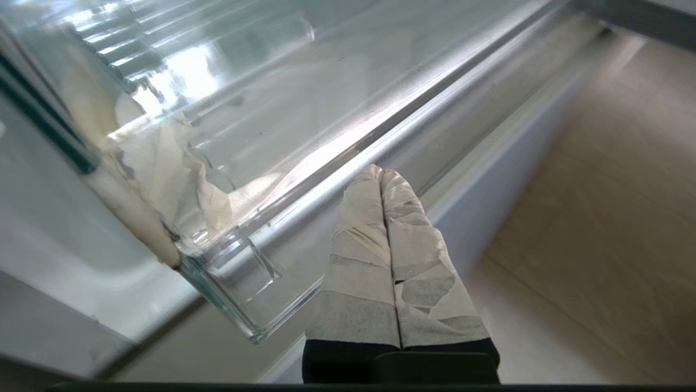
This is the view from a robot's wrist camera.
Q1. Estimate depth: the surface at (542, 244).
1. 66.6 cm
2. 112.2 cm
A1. 2. 112.2 cm

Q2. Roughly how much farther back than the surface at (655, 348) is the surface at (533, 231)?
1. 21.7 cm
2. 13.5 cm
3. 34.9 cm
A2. 1. 21.7 cm

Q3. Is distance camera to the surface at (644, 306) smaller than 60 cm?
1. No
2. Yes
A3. 1. No

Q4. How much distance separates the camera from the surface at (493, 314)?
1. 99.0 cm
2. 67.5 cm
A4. 1. 99.0 cm

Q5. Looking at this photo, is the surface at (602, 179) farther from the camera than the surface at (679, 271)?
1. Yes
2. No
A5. 1. Yes

